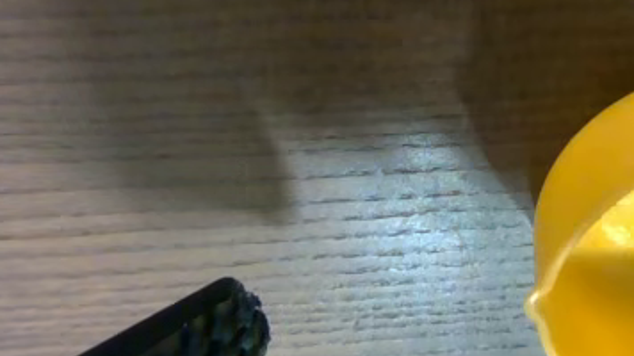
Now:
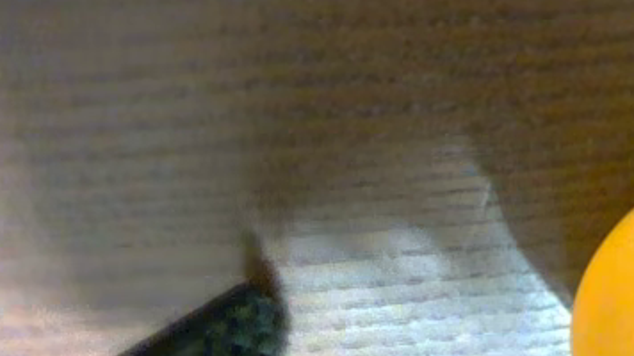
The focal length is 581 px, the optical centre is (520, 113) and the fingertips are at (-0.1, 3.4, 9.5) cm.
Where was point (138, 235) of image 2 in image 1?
[174, 146]
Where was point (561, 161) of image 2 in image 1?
[528, 93]
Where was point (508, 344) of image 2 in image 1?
[485, 258]
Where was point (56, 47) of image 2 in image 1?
out of view
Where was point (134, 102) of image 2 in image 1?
[179, 32]
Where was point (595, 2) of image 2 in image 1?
out of view
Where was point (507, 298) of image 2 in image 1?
[484, 215]
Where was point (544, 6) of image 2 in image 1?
out of view
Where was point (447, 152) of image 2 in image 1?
[433, 83]
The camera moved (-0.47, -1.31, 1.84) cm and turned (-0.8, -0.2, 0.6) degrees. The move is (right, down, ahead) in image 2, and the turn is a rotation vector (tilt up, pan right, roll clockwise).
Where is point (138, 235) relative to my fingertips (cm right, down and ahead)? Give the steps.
Match in image 1: (174, 146)
Lens distortion: small
Corrected for the turn = (174, 146) rotated by (0.8, 0.2, -0.6) degrees = (177, 141)
Shift in y = 141 - 235 = -94 px
Pixels from centre = 141 - 113 = 28 px
Depth = (focal length · move down - pixels from centre · move ahead) / shift = (581 · (-1.31) - 28 · 1.84) / (-94) = (-761.11 - 51.52) / (-94) = -812.63 / (-94) = 8.6 cm
Right of the camera = (x - centre x) · depth / focal length = (138 - 520) · 8.6 / 581 = -5.7 cm
Down from the camera = (y - centre y) · depth / focal length = (235 - 113) · 8.6 / 581 = 1.8 cm
Offset = (right, down, depth) - fingertips = (-5.7, 1.8, 8.6) - (-0.1, 3.4, 9.5) = (-5.6, -1.6, -0.9) cm
Between the fingers? no
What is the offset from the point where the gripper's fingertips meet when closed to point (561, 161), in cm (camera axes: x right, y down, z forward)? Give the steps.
Match in image 1: (528, 93)
Lens distortion: small
Corrected for the turn = (528, 93) rotated by (0.8, 0.2, -0.6) degrees = (530, 85)
Shift in y = 85 - 161 = -76 px
Pixels from centre = 85 - 113 = -28 px
Depth = (focal length · move down - pixels from centre · move ahead) / shift = (581 · (-1.31) - (-28) · 1.84) / (-76) = (-761.11 - (-51.52)) / (-76) = -709.59 / (-76) = 9.3 cm
Right of the camera = (x - centre x) · depth / focal length = (561 - 520) · 9.3 / 581 = 0.7 cm
Down from the camera = (y - centre y) · depth / focal length = (161 - 113) · 9.3 / 581 = 0.8 cm
Offset = (right, down, depth) - fingertips = (0.7, 0.8, 9.3) - (-0.1, 3.4, 9.5) = (0.8, -2.6, -0.2) cm
Between the fingers? no
